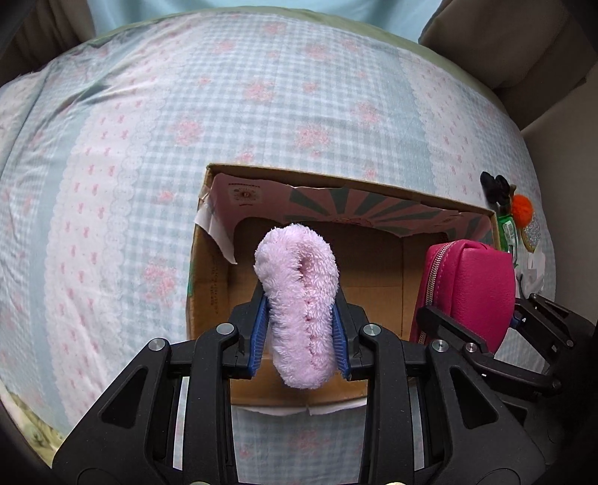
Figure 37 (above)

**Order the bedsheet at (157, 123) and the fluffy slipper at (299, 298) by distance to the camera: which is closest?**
The fluffy slipper.

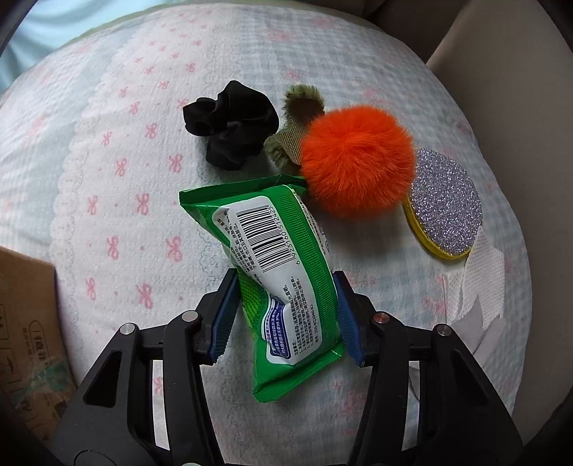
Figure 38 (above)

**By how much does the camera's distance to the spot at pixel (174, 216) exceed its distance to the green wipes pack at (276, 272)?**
3.5 centimeters.

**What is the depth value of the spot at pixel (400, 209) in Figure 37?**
20.1 centimeters.

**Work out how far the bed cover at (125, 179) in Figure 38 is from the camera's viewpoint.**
12.0 centimeters.

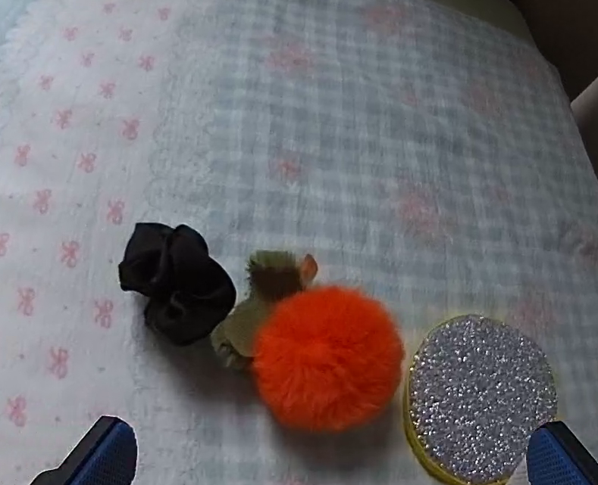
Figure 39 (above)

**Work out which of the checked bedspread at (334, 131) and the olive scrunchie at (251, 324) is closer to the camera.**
The olive scrunchie.

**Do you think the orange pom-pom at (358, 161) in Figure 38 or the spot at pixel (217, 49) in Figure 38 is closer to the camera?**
The orange pom-pom at (358, 161) in Figure 38.

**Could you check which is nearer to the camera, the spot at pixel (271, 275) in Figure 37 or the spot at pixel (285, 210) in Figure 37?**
The spot at pixel (271, 275) in Figure 37.

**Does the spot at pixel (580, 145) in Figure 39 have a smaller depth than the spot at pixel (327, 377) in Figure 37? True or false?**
False.

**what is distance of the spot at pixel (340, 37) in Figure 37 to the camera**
34.7 centimeters.

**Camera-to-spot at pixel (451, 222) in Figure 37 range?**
23.0 centimeters.

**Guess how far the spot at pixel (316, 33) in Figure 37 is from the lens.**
33.6 centimeters.

